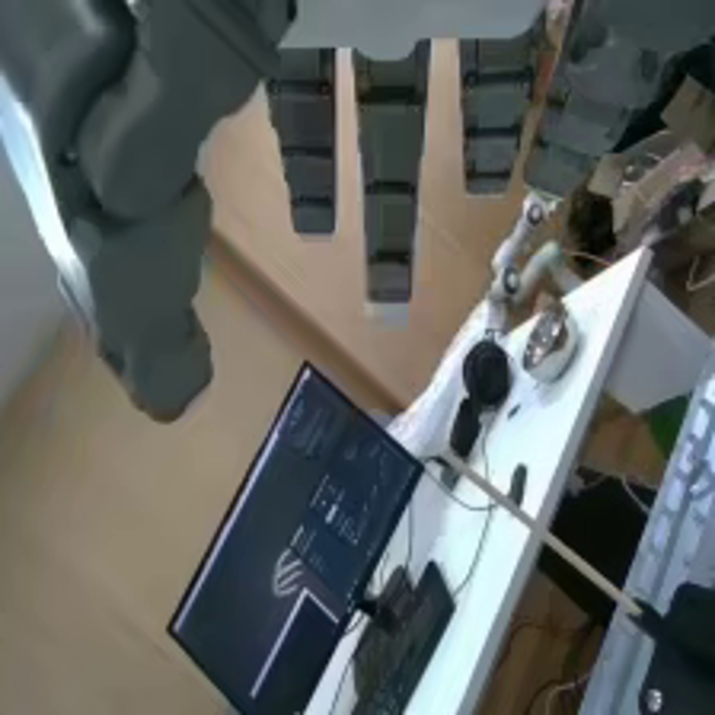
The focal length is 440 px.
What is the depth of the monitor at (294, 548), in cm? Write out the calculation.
Actual size ≈ 32.7 cm
Endpoints: (229, 515), (365, 585)
Apparent size = √((365 − 229)² + (585 − 515)²) = 153 px
Distance from the camera = focal length × actual size ÷ apparent size = 440 × 32.7 ÷ 153 = 94.0 cm
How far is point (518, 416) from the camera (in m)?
0.861
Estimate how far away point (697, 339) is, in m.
0.724
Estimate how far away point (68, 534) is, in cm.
251.1
